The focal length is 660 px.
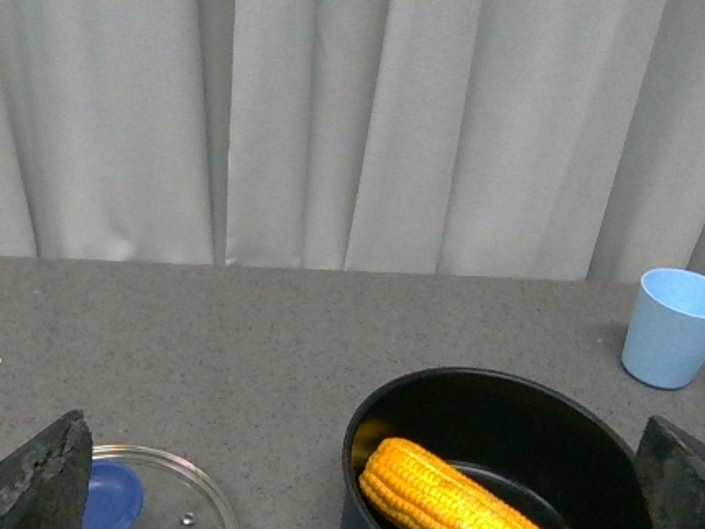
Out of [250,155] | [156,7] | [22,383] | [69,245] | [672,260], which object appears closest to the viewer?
[22,383]

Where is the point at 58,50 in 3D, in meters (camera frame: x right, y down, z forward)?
(-0.258, -0.188, 0.568)

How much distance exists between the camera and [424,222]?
0.680m

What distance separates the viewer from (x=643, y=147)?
70.0 centimetres

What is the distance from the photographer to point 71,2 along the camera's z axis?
0.550 metres

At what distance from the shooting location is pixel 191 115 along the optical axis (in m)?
0.602

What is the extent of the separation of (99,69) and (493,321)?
435mm

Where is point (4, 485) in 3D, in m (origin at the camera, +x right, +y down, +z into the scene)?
(-0.042, 0.027, 0.074)

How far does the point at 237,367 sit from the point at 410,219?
0.241 m

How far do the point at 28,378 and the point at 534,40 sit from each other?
51.7 centimetres

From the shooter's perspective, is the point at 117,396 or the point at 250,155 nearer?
the point at 117,396

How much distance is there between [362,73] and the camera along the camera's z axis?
612 mm

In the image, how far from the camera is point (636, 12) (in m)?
0.607

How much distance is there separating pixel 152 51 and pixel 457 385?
38.2 centimetres

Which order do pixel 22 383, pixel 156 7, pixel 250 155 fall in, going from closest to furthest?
pixel 22 383, pixel 156 7, pixel 250 155

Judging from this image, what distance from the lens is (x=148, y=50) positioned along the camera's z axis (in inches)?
22.29

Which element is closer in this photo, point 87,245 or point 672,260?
point 87,245

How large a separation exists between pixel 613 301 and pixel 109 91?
0.545 m

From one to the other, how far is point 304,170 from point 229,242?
0.357 ft

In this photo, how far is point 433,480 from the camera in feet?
1.230

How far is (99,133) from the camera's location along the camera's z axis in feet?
1.988

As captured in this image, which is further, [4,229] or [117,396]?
[4,229]

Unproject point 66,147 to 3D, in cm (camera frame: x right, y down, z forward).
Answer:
(-27.2, -11.2, 61.2)
